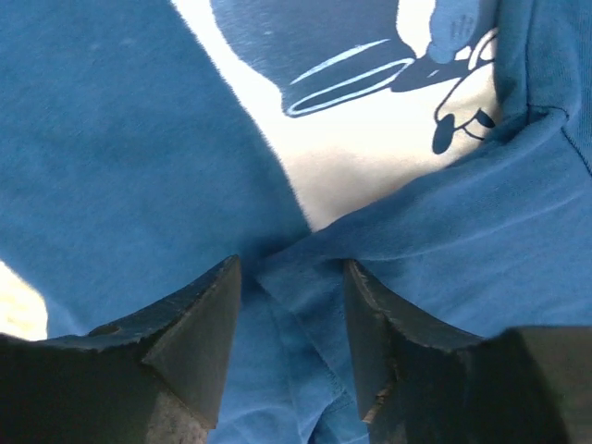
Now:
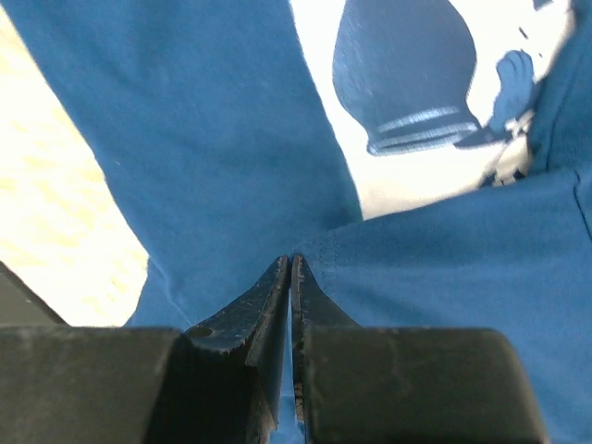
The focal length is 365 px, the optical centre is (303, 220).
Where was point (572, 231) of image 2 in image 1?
[543, 173]
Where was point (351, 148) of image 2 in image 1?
[262, 111]
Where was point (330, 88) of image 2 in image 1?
[215, 33]
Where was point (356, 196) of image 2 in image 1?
[281, 171]
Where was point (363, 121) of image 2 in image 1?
[269, 74]
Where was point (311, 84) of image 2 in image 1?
[189, 32]
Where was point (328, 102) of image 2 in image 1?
[216, 53]
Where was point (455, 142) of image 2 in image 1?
[390, 84]
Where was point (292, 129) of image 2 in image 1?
[179, 97]
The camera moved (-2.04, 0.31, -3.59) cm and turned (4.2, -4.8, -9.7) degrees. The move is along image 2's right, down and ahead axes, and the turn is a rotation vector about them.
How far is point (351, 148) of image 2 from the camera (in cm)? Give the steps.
In image 1: (262, 111)
Lens distortion: small
With the camera's turn undone = (262, 111) rotated by (-4.2, 4.8, 9.7) degrees = (309, 137)
Parallax in x = 309 - 351 = -42 px
Pixels from centre = 309 - 303 = 6 px
Depth = (focal length × move right - pixels from centre × move ahead) / parallax = (365 × (-2.04) - 6 × (-3.59)) / (-42) = (-744.6 - (-21.54)) / (-42) = -723.06 / (-42) = 17.2 cm
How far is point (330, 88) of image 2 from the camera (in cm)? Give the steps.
In image 1: (215, 33)
Lens distortion: small
With the camera's turn undone = (215, 33) rotated by (-4.2, 4.8, 9.7) degrees = (278, 59)
Parallax in x = 278 - 330 = -52 px
Pixels from centre = 278 - 303 = -25 px
Depth = (focal length × move right - pixels from centre × move ahead) / parallax = (365 × (-2.04) - (-25) × (-3.59)) / (-52) = (-744.6 - 89.75) / (-52) = -834.35 / (-52) = 16.0 cm
